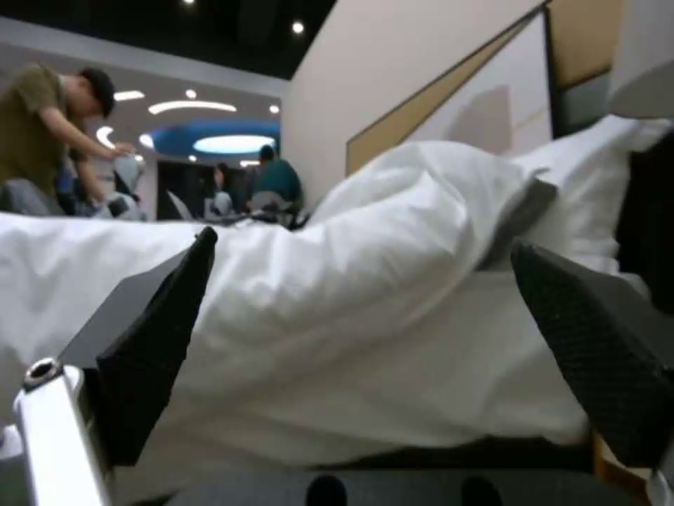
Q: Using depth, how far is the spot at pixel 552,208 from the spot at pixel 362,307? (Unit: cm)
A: 54.0 cm.
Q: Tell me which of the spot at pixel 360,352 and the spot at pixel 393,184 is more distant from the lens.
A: The spot at pixel 393,184.
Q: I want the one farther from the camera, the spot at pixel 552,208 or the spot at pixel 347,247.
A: The spot at pixel 552,208.
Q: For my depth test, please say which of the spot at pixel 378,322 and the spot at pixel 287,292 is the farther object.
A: The spot at pixel 378,322.
